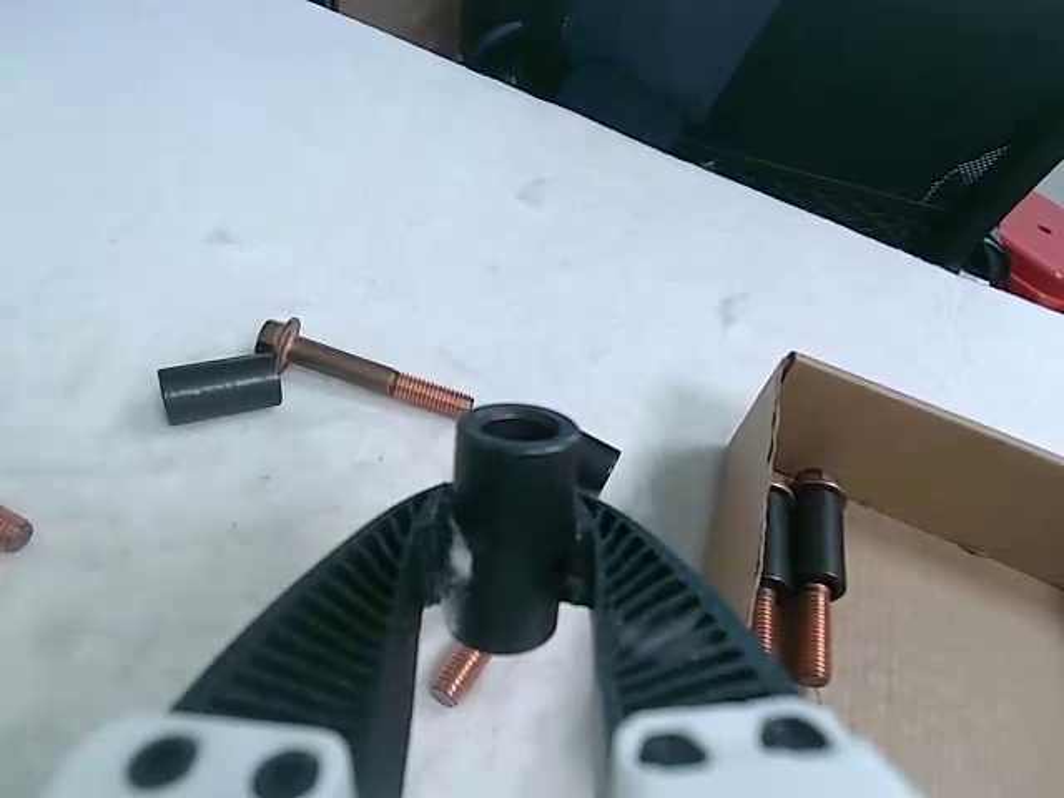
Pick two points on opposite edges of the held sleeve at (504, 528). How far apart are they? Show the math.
Physical size: about 2.0 cm
Edge pixels: (459, 526), (575, 533)
Size in pixels = sqrt((575 - 459)^2 + (533 - 526)^2) = 116 px
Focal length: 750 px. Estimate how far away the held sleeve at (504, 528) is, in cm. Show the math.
Depth = focal length * physical size / size in pixels = 750 * 2.0 / 116 = 12.9 cm
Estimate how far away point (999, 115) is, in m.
0.586
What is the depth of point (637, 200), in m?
0.406
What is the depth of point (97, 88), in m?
0.355
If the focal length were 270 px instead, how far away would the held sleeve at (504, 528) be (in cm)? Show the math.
Depth = focal length * physical size / size in pixels = 270 * 2.0 / 116 = 4.7 cm
